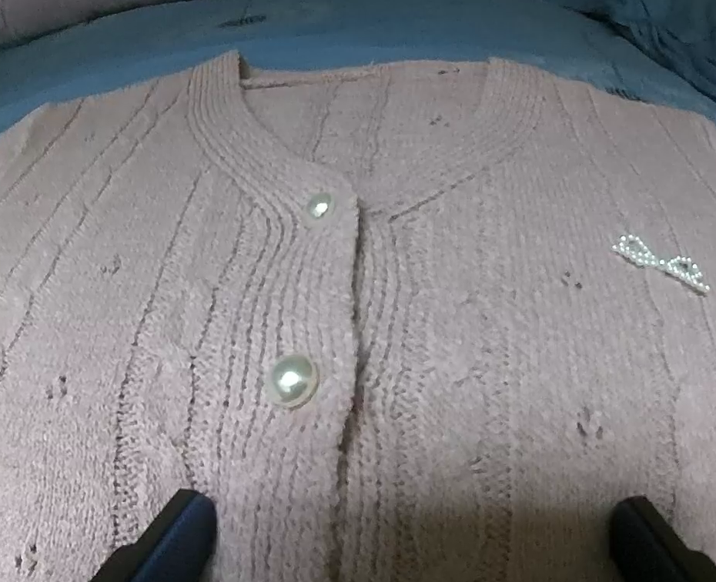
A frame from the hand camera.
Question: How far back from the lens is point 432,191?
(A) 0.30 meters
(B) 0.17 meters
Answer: (B)

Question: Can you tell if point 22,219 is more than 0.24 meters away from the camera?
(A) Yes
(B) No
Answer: (B)

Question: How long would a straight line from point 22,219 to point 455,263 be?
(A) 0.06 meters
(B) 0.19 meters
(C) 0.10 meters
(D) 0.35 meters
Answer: (B)

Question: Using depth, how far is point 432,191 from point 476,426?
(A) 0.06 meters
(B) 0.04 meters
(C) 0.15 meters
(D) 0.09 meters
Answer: (D)

